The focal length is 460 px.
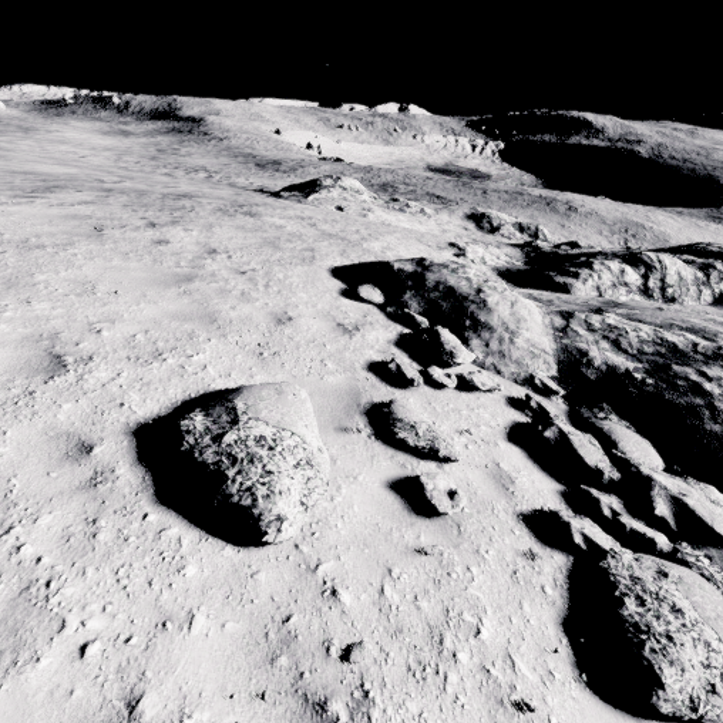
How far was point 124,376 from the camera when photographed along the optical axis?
4.88m

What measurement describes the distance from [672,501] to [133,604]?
5608mm

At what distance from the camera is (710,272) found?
2075 cm

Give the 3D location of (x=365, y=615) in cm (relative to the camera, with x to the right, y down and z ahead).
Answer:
(3, 177, 327)

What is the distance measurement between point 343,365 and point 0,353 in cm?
385

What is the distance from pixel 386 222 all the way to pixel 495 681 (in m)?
26.6

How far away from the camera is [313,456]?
4.34m

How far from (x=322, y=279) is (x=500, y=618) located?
787 centimetres

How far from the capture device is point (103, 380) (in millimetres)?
4717

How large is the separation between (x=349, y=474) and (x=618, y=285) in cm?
1816

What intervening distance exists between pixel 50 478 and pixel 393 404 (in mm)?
3498

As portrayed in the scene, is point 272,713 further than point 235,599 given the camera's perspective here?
No

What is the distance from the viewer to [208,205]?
1655 centimetres

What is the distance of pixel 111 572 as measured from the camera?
3.03 meters

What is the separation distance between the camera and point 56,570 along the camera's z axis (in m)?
2.95

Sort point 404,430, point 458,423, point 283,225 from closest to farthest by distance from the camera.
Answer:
point 404,430
point 458,423
point 283,225

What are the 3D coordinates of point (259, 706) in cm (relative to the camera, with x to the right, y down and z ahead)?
(-55, 189, 261)

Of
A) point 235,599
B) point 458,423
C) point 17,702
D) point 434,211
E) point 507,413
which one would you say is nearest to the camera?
point 17,702

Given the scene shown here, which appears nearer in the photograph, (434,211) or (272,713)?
(272,713)

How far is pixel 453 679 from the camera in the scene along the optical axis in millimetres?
3072

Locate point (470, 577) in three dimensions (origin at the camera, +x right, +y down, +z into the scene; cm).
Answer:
(92, 180, 387)

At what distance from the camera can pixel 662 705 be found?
3244 mm

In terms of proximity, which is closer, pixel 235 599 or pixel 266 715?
pixel 266 715
